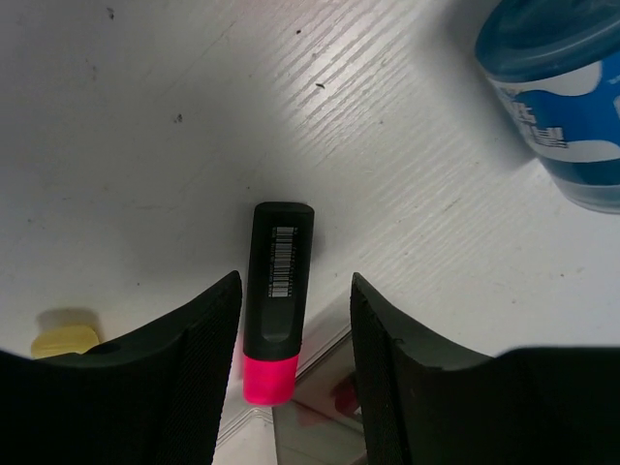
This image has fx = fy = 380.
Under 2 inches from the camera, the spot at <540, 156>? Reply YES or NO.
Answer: NO
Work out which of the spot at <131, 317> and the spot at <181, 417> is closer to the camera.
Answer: spot at <181, 417>
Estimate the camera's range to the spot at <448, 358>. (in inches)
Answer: 2.7
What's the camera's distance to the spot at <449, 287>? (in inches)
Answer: 7.8
